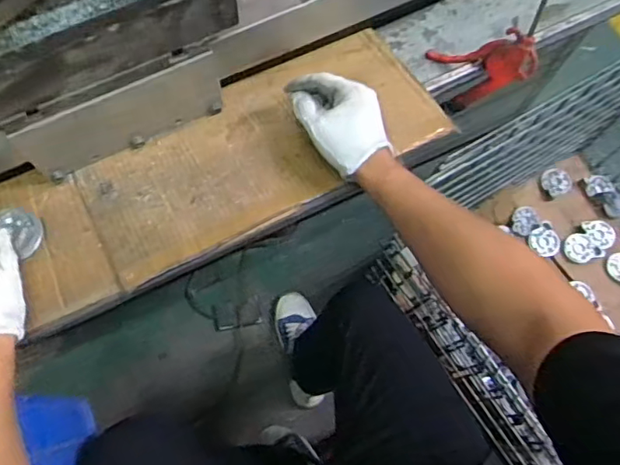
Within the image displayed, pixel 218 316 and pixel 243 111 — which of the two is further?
pixel 218 316

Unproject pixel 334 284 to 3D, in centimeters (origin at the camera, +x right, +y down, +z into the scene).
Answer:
(6.0, 12.6, 134.8)

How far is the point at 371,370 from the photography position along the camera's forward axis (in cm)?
76.1

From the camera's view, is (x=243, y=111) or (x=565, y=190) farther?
(x=565, y=190)

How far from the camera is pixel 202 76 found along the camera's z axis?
1.944 ft

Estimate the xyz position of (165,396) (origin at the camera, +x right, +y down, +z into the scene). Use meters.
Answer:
(-0.335, 0.381, 1.262)

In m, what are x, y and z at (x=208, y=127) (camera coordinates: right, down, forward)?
(-0.117, -0.121, 0.629)

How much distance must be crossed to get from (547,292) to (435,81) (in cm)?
31.4

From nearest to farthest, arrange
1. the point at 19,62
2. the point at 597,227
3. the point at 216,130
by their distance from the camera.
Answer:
the point at 19,62 < the point at 216,130 < the point at 597,227

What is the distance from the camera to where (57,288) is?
54.6 cm

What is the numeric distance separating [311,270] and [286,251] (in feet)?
0.25

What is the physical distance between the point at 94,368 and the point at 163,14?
979 millimetres

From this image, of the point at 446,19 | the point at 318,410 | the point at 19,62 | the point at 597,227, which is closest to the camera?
the point at 19,62

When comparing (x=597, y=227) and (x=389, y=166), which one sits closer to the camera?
(x=389, y=166)

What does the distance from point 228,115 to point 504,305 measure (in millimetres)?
362

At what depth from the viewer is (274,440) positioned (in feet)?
3.42

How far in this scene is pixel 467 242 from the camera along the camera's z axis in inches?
19.61

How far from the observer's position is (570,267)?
1291 millimetres

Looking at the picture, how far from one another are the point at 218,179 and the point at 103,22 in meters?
0.20

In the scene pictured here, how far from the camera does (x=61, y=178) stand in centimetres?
59.6

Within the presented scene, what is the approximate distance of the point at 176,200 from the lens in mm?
580

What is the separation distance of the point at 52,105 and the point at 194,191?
0.524 ft

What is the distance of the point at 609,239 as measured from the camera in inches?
51.79
